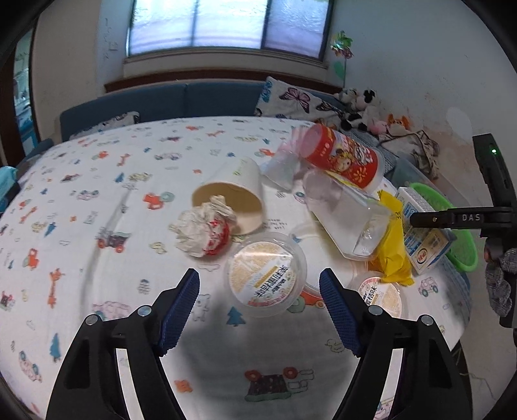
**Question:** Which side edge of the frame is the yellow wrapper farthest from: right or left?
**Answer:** Left

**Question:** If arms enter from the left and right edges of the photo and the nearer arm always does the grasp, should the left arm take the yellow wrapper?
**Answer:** No

